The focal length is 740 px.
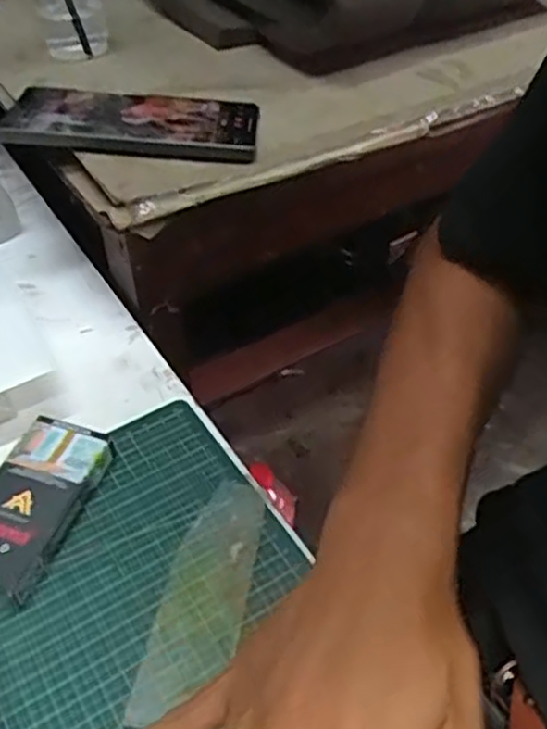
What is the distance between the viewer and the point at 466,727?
0.267 meters

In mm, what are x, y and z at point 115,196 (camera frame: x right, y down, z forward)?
(-94, -99, 433)

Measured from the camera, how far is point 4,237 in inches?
22.33

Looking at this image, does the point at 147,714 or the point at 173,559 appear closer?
the point at 147,714

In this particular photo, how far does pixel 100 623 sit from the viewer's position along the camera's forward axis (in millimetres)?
344

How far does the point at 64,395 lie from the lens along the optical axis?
0.452 metres

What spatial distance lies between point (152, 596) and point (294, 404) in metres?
0.978

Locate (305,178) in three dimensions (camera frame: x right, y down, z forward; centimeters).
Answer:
(2.1, -12.3, 48.4)

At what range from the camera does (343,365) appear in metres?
1.395

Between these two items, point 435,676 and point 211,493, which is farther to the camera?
point 211,493

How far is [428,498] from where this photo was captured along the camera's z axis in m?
0.314

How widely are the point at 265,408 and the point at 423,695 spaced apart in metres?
1.035

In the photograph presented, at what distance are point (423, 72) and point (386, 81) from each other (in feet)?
0.117

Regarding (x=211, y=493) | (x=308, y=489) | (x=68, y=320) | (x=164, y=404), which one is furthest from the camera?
(x=308, y=489)

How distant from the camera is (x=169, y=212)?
0.434 metres

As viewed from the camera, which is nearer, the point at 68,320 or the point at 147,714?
the point at 147,714

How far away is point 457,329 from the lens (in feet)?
1.262

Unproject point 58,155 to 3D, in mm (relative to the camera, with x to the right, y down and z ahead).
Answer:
(-138, -134, 466)

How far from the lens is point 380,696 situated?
266 millimetres

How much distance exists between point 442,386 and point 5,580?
0.745ft

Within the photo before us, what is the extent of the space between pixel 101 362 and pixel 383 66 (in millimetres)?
326

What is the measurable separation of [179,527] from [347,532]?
11.0 centimetres

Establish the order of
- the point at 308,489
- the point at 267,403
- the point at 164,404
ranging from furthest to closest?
the point at 267,403 → the point at 308,489 → the point at 164,404
